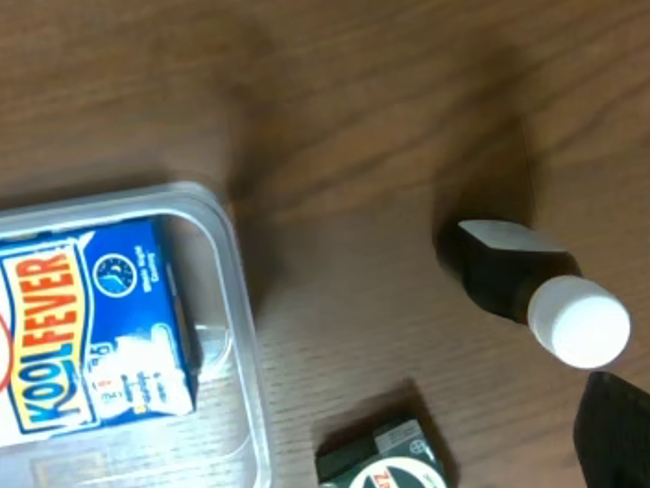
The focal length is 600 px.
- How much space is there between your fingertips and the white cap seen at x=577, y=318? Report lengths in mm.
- 164 millimetres.
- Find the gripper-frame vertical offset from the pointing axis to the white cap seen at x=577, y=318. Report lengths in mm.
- Down by 59 millimetres.
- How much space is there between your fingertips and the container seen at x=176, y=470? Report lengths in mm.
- 288 millimetres.
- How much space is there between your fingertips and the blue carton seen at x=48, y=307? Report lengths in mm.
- 230 millimetres.
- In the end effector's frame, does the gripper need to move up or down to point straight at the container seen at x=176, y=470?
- Down.
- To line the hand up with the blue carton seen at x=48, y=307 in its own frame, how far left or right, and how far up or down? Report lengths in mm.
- Left by 114 millimetres / down by 100 millimetres.
